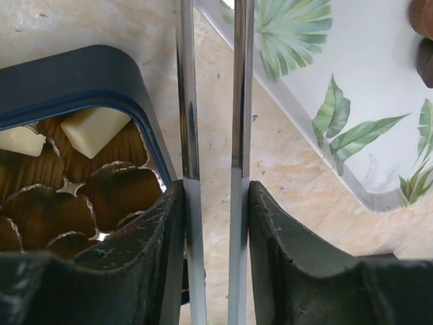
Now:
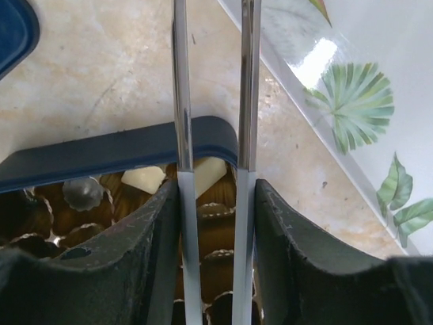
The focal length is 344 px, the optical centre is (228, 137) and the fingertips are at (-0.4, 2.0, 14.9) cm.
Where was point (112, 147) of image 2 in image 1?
out of view
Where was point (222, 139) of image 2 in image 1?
[117, 82]
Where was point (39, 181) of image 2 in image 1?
out of view
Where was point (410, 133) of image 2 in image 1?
[349, 50]
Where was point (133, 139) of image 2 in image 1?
out of view
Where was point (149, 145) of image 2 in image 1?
[20, 94]
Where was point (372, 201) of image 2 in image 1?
[307, 131]
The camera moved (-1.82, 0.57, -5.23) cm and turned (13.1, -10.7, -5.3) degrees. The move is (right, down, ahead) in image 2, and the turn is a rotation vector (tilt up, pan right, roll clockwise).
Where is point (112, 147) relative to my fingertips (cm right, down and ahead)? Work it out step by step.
Match in image 1: out of view, so can't triangulate
Depth by eye ≈ 23.0 cm
Right of the camera = (x − centre x) × depth ÷ focal length = (112 − 228) × 23.0 ÷ 344 = -7.8 cm
Down from the camera = (y − centre y) × depth ÷ focal length = (147 − 137) × 23.0 ÷ 344 = 0.7 cm
From the fingertips = (right, down, depth) − fingertips = (-7.8, 0.7, 23.0) − (-0.4, 2.0, 14.9) = (-7.4, -1.3, 8.1) cm
Between the fingers? no
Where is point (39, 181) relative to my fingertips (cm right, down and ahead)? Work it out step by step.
Match in image 1: out of view, so can't triangulate
Depth by eye ≈ 20.7 cm
Right of the camera = (x − centre x) × depth ÷ focal length = (39 − 228) × 20.7 ÷ 344 = -11.4 cm
Down from the camera = (y − centre y) × depth ÷ focal length = (181 − 137) × 20.7 ÷ 344 = 2.6 cm
From the fingertips = (right, down, depth) − fingertips = (-11.4, 2.6, 20.7) − (-0.4, 2.0, 14.9) = (-11.0, 0.6, 5.8) cm
Between the fingers? no
